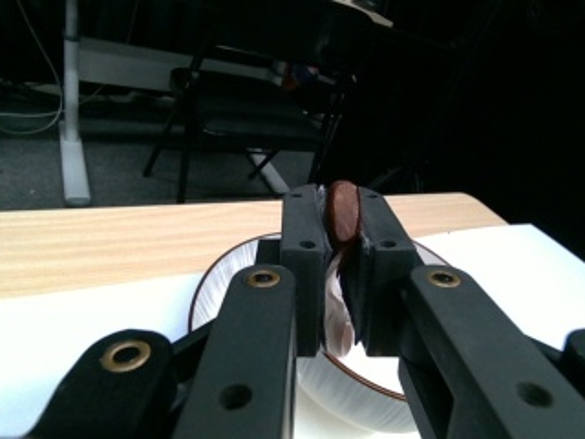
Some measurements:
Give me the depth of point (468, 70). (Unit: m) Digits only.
1.158
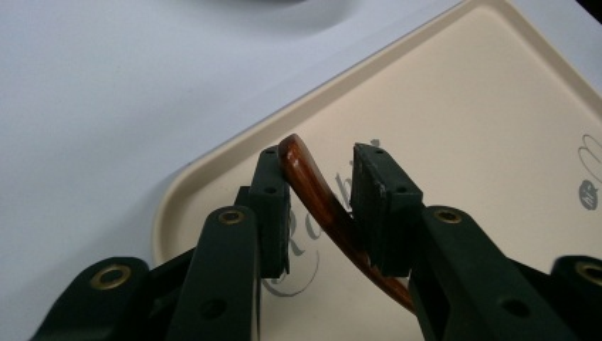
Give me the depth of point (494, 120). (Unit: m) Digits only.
0.234
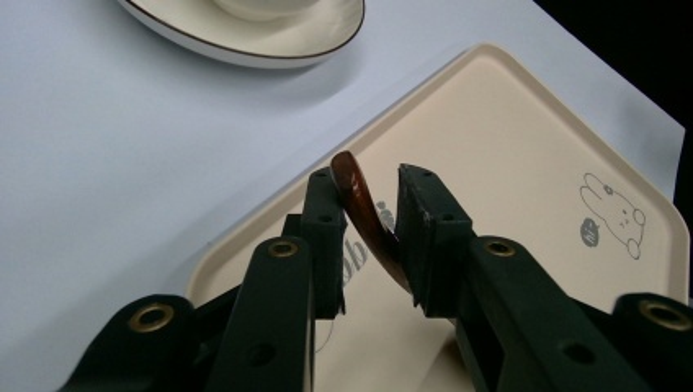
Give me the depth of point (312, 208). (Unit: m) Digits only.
0.088
